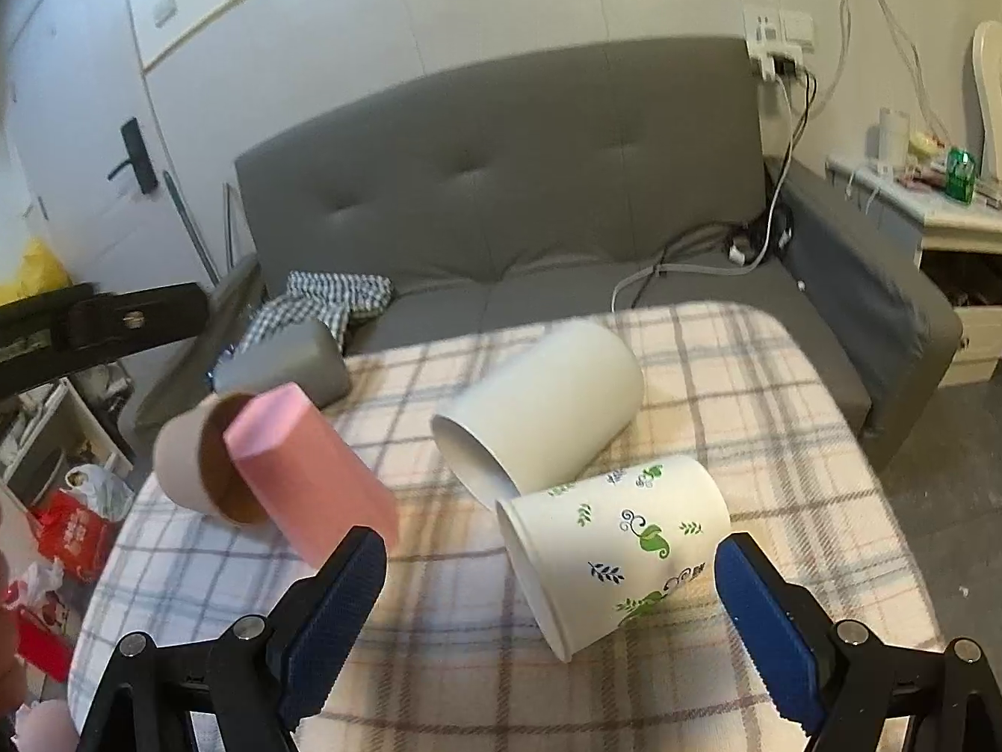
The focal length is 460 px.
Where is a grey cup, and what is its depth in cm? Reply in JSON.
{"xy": [284, 369], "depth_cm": 30.6}
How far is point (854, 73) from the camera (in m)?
0.683
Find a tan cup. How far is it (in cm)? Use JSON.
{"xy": [198, 459], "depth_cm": 21.0}
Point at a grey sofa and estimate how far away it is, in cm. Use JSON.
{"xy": [523, 205], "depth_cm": 84.0}
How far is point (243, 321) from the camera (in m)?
0.910
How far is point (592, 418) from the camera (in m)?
0.226
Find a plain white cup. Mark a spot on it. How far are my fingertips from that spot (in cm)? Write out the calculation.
Where the fingertips would meet: pixel (555, 534), depth ≈ 12.9 cm
Plain white cup: pixel (542, 421), depth ≈ 20.8 cm
Ahead = object depth - fingertip depth = 20.8 - 12.9 = 7.9 cm
Right of the fingertips ≈ -0.6 cm
Down from the fingertips ≈ -3.0 cm
Straight-line distance = sqrt(ahead^2 + right^2 + down^2) = sqrt(7.9^2 + (-0.6)^2 + (-3.0)^2) = 8.5 cm
